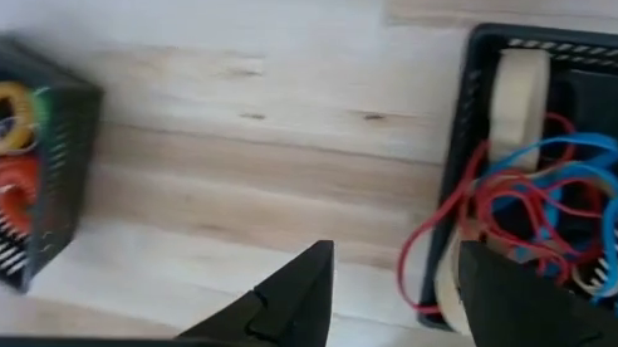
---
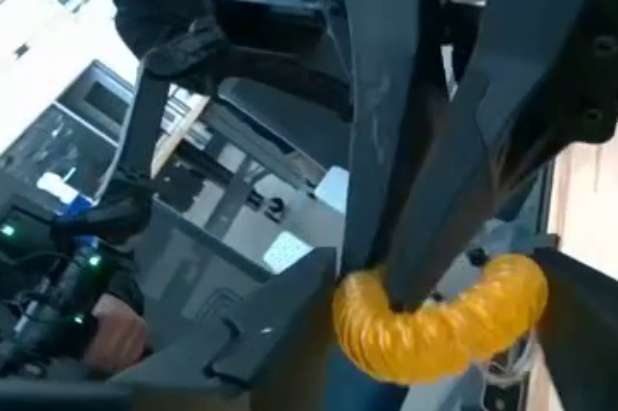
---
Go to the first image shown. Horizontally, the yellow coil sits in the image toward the left.
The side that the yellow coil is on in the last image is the right.
